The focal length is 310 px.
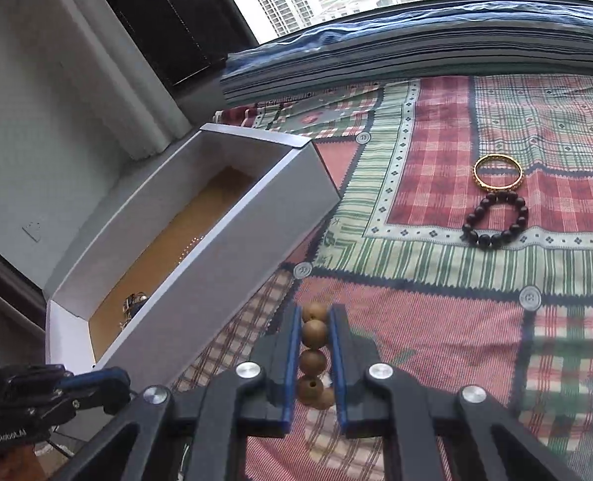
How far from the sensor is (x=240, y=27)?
71.9cm

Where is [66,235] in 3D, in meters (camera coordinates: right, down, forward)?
(-0.895, -0.012, 0.937)

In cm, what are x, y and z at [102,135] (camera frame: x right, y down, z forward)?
(-78.2, -40.8, 98.5)

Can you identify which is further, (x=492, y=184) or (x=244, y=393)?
(x=492, y=184)

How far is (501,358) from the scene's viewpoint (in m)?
0.194

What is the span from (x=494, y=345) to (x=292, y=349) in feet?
0.669

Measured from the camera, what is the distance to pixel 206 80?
2.747 ft

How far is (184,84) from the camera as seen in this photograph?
95.1cm

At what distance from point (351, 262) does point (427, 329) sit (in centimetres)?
11.3

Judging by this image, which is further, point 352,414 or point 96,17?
point 96,17

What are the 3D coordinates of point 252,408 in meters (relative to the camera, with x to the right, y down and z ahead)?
(-0.012, 0.045, 0.071)

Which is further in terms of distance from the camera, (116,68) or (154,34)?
(154,34)

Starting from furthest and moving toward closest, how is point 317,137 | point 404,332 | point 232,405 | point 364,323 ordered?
1. point 317,137
2. point 364,323
3. point 404,332
4. point 232,405

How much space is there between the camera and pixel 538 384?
0.534 feet

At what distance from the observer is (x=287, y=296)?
1.110 feet

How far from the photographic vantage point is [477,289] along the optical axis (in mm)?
242

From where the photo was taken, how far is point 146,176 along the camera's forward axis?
891 millimetres

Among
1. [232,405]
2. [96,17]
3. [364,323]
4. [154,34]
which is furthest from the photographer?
[154,34]

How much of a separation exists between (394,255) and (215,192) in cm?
37.0

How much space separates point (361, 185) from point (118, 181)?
102.9cm

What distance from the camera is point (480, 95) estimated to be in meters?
0.385

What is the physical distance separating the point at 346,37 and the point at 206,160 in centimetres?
38.0

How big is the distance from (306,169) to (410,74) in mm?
351
